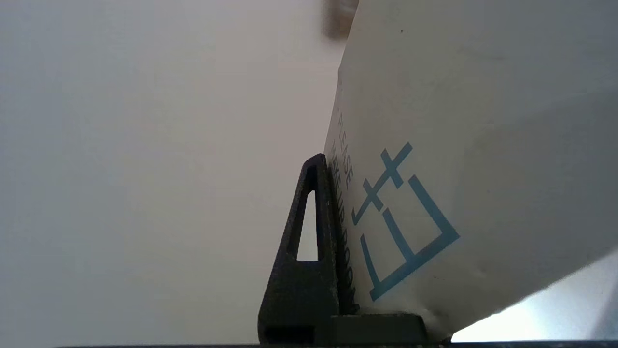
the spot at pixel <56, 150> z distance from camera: 0.365 m.
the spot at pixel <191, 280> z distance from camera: 0.578 m.
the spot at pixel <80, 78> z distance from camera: 0.334 m.
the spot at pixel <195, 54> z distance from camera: 0.368 m.
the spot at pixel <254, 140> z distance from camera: 0.468 m.
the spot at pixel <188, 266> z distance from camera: 0.556 m.
